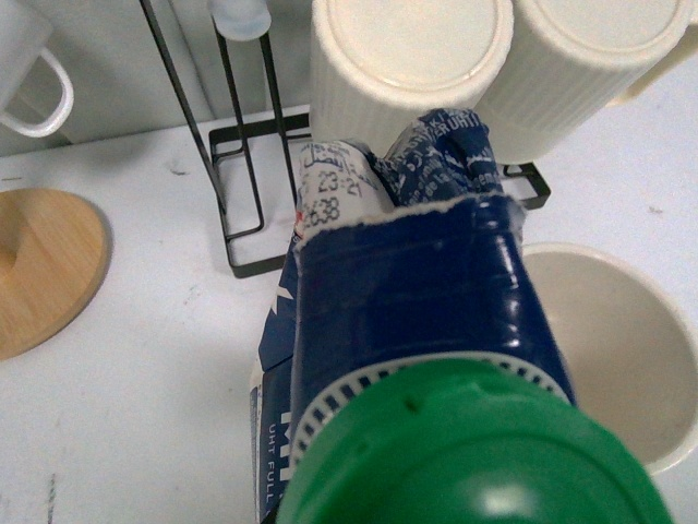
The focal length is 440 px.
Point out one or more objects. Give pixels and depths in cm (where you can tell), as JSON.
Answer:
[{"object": "blue carton", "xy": [414, 296], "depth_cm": 5.5}, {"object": "black wire rack", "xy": [254, 188]}, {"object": "cup", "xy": [611, 349], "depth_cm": 22.7}, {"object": "small white mug", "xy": [20, 31], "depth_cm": 18.9}]

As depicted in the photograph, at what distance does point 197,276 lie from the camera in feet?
0.92

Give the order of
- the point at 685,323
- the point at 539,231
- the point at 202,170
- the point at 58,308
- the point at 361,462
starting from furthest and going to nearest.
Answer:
the point at 202,170, the point at 539,231, the point at 58,308, the point at 685,323, the point at 361,462

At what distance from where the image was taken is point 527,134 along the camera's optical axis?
0.22 meters

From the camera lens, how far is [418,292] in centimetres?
5.5

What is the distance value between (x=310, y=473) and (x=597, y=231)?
31.3cm

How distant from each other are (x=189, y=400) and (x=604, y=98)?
0.25 metres

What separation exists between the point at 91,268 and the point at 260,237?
0.347 feet

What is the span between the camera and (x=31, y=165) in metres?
0.33

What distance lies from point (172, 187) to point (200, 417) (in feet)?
0.56

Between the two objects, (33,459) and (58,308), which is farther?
(58,308)

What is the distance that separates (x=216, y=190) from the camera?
0.30 meters

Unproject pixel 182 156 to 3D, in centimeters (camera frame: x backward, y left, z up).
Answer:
(-33.7, 12.9, 8.7)

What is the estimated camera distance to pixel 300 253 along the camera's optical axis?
0.06 m

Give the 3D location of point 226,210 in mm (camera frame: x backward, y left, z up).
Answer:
(-304, 86, 41)

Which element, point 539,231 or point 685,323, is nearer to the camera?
point 685,323

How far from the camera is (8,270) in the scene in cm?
26.6

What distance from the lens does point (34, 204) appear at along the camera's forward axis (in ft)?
0.96
